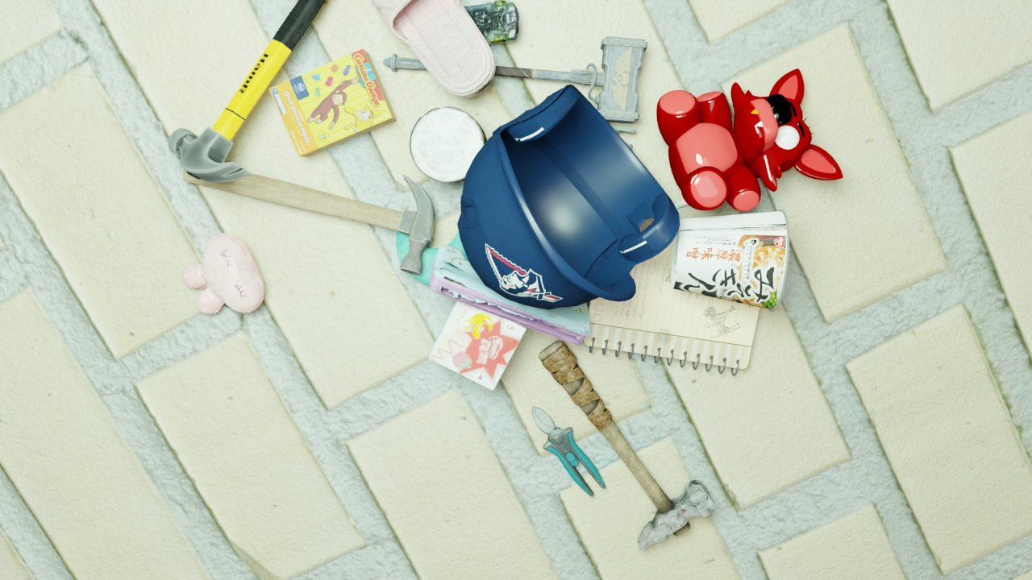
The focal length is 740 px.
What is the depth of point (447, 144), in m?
0.88
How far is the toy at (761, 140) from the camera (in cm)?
89.5
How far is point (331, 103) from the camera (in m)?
0.90
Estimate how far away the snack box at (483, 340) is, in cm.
95.3
